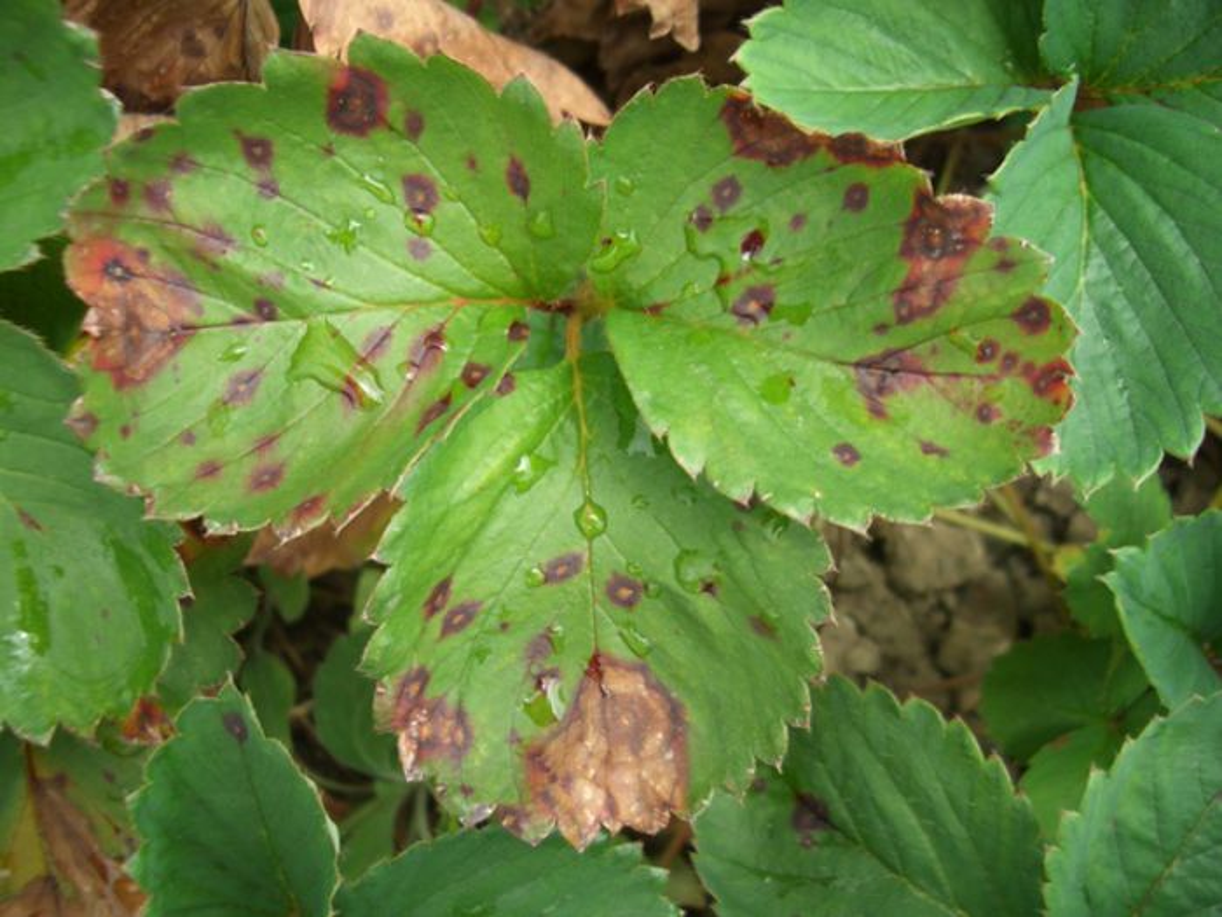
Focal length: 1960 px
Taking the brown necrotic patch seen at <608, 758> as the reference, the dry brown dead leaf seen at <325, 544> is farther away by 6.7 cm.
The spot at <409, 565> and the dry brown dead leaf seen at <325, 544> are 7.4 cm apart.
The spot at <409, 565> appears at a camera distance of 22.6 cm.
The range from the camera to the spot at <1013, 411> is 22.7 cm.
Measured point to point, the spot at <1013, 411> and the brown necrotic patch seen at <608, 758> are 6.2 cm apart.
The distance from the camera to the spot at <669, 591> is 23.1 cm.
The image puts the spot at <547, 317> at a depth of 23.9 cm.
